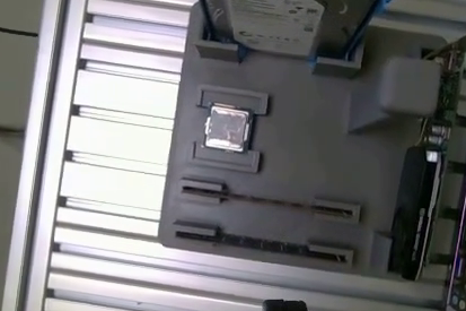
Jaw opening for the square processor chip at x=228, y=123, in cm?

3.6 cm

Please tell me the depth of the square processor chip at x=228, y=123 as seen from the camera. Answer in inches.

14.1 in

